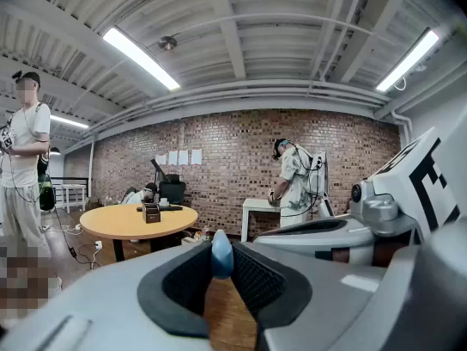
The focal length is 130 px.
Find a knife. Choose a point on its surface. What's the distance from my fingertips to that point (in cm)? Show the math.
Where the fingertips would meet: at (229, 239), depth ~ 11.0 cm
Knife: at (221, 255), depth ~ 9.3 cm
Forward = object depth - fingertip depth = 9.3 - 11.0 = -1.7 cm
Right of the fingertips ~ -0.7 cm
Down from the fingertips ~ 0.6 cm
Straight-line distance = sqrt(forward**2 + right**2 + down**2) = sqrt((-1.7)**2 + (-0.7)**2 + 0.6**2) = 1.9 cm
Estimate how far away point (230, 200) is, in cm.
232.5
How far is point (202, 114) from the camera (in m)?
2.52
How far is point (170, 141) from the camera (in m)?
2.70
